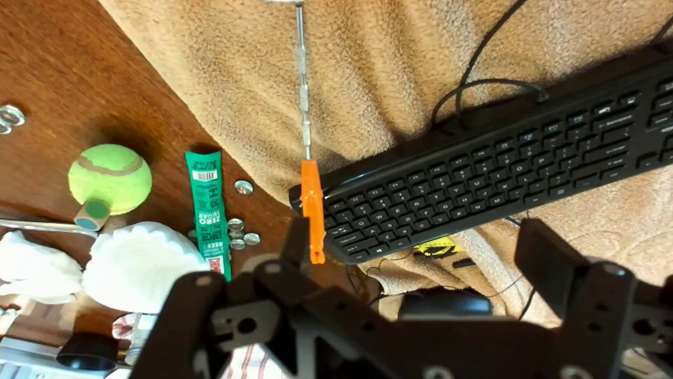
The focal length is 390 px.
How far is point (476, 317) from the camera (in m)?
0.553
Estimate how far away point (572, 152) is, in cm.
33.2
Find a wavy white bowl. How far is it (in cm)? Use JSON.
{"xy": [141, 269], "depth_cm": 42.9}
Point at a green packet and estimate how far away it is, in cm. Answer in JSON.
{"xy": [211, 215], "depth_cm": 40.9}
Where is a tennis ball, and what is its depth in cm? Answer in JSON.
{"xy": [113, 182], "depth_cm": 32.2}
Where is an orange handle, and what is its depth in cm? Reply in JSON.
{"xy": [313, 207], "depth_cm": 31.9}
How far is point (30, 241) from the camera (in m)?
0.461
